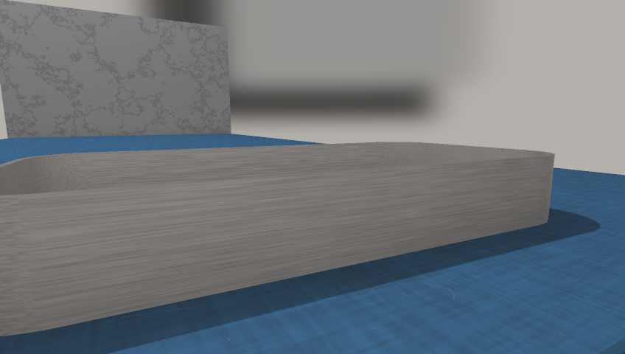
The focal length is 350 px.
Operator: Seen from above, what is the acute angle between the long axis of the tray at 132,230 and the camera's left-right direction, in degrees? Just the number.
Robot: 26
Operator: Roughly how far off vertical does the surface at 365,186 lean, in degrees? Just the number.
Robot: 0
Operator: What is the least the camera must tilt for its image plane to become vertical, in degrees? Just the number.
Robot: 9
